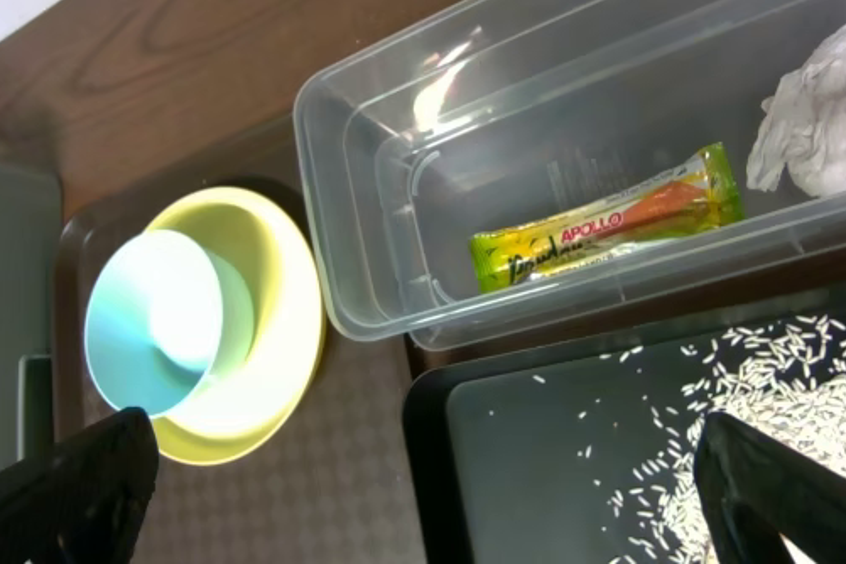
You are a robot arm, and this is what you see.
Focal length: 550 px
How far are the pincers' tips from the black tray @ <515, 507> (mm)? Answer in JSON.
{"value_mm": 227}
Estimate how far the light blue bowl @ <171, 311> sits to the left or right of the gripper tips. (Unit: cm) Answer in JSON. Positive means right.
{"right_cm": -18.4}
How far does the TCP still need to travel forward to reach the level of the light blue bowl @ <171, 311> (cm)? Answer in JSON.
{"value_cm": 27.5}
